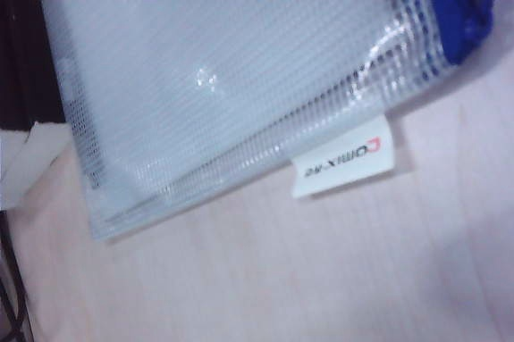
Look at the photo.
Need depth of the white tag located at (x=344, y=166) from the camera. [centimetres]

about 12.9 centimetres

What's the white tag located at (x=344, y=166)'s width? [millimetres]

about 16 millimetres

